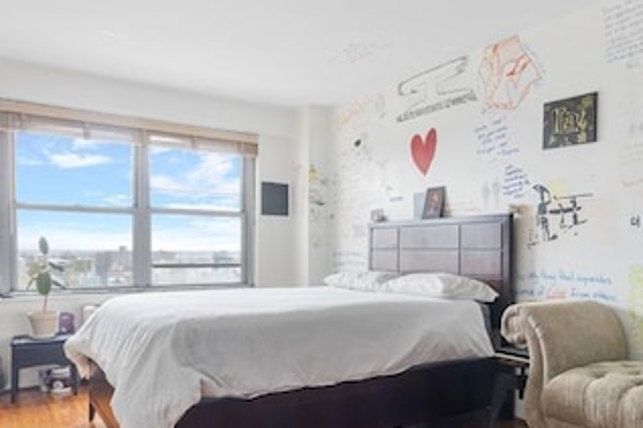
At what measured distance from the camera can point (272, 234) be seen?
5326 mm

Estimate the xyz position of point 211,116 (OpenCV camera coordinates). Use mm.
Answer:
(-908, -820, 5109)

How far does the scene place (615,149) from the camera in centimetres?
276

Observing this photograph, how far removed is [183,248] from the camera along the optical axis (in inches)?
201

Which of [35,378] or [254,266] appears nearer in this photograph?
[35,378]

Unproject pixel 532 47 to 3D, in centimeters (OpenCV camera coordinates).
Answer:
(131, -101, 331)

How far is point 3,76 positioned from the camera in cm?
440

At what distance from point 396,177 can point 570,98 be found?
163 cm

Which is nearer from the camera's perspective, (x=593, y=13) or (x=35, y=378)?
(x=593, y=13)

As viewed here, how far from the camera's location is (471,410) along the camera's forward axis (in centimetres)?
304

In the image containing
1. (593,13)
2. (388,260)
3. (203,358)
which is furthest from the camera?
(388,260)

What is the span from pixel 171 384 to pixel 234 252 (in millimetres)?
3179

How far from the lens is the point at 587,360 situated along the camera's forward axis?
2399 millimetres

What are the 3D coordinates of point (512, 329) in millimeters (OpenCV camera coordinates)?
(942, 571, 2540)

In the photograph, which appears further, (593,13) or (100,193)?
(100,193)

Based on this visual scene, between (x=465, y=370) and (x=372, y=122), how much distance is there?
2424 millimetres

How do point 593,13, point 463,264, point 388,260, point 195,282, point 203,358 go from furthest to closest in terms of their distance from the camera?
1. point 195,282
2. point 388,260
3. point 463,264
4. point 593,13
5. point 203,358

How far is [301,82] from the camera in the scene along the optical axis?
180 inches

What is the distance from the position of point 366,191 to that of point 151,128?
6.03ft

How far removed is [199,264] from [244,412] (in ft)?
9.52

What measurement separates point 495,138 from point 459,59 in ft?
2.28

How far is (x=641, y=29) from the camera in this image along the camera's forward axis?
2.70 meters

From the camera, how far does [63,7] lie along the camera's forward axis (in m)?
3.42
